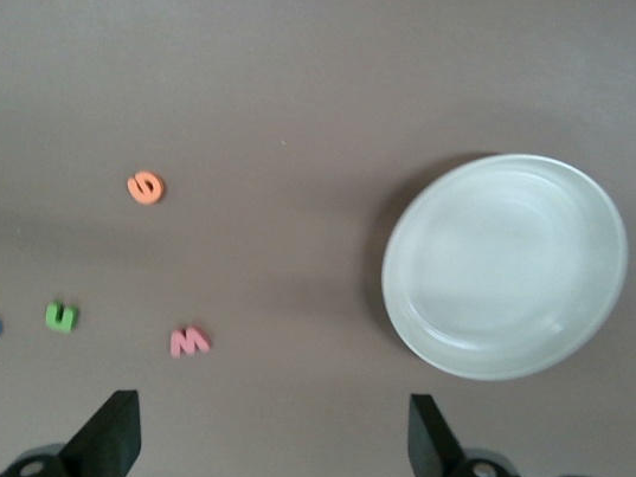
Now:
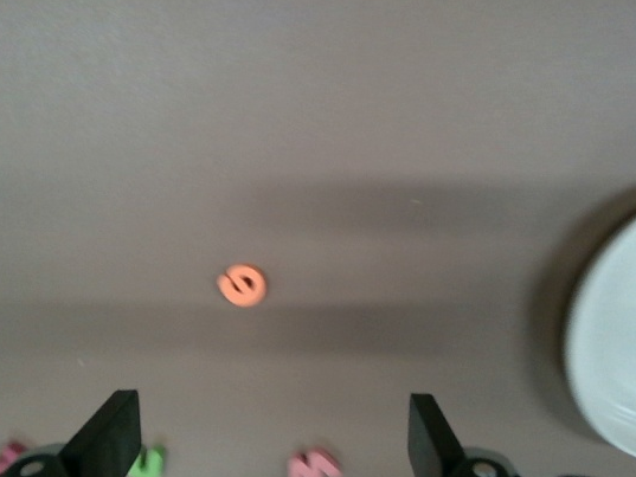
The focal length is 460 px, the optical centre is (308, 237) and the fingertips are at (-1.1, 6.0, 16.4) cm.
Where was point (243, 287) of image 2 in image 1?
[145, 189]
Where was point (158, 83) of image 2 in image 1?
[93, 22]
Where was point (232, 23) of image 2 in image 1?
out of view
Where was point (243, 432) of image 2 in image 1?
[138, 305]
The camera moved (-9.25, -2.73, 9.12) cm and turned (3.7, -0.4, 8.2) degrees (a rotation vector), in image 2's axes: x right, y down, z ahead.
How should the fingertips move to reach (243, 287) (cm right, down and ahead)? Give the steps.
Same point in image 1: (145, 189)
Lens distortion: small
Without the rotation = (145, 189) rotated by (-3.7, 0.4, -8.2) degrees = (146, 242)
Parallax in x = 146 - 243 = -97 px
Pixels from centre = 146 - 308 = -162 px
Depth = (focal length * move right - pixels from centre * move ahead) / parallax = (460 * (-9.25) - (-162) * 9.12) / (-97) = (-4255 - (-1477.44)) / (-97) = -2777.56 / (-97) = 28.6 cm
Right of the camera = (x - centre x) * depth / focal length = (243 - 308) * 28.6 / 460 = -4.0 cm
Down from the camera = (y - centre y) * depth / focal length = (287 - 237) * 28.6 / 460 = 3.1 cm
From the fingertips = (right, down, depth) - fingertips = (-4.0, 3.1, 28.6) - (-1.1, 6.0, 16.4) = (-2.9, -2.9, 12.2) cm
Between the fingers? no
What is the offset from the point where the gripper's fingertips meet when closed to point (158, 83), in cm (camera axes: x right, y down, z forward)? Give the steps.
Same point in image 1: (93, 22)
Lens distortion: small
Without the rotation = (93, 22) rotated by (-3.7, 0.4, -8.2) degrees = (77, 89)
Parallax in x = 77 - 158 = -81 px
Pixels from centre = 77 - 308 = -231 px
Depth = (focal length * move right - pixels from centre * move ahead) / parallax = (460 * (-9.25) - (-231) * 9.12) / (-81) = (-4255 - (-2106.72)) / (-81) = -2148.28 / (-81) = 26.5 cm
Right of the camera = (x - centre x) * depth / focal length = (158 - 308) * 26.5 / 460 = -8.6 cm
Down from the camera = (y - centre y) * depth / focal length = (83 - 237) * 26.5 / 460 = -8.9 cm
From the fingertips = (right, down, depth) - fingertips = (-8.6, -8.9, 26.5) - (-1.1, 6.0, 16.4) = (-7.5, -14.9, 10.1) cm
Between the fingers? no
